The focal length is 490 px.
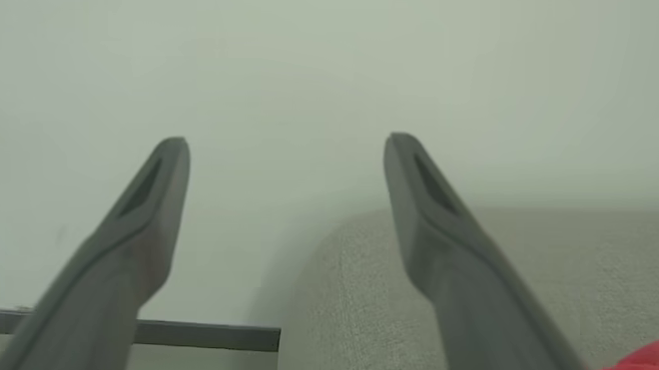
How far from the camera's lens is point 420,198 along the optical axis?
9.1 cm

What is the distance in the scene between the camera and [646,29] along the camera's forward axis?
45.5 centimetres

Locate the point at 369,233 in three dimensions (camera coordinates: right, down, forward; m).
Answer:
(0.034, 0.041, 0.431)

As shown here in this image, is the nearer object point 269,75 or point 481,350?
point 481,350

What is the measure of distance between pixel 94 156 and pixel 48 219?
117mm

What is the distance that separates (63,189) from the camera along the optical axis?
0.52 meters

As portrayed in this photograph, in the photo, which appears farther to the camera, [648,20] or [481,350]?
[648,20]

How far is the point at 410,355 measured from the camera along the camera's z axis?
327 mm

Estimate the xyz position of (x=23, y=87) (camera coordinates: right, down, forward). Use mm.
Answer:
(-304, -96, 447)

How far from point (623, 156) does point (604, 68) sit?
108 millimetres

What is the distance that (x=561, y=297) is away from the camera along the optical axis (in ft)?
1.20

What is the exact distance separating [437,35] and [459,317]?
16.09 inches

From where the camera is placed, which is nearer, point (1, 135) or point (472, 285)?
point (472, 285)

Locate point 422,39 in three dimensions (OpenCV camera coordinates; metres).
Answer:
(0.085, -0.132, 0.449)

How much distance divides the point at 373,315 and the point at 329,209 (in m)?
0.21

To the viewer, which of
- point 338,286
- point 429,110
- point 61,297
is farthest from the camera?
point 429,110

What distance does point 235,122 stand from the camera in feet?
1.60

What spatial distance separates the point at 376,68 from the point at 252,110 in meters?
0.13

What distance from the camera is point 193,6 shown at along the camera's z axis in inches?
16.33

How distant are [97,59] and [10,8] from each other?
89 millimetres

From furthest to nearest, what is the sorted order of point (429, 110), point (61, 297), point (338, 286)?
point (429, 110), point (338, 286), point (61, 297)

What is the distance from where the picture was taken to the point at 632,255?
0.42 m

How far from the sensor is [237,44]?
43.9cm
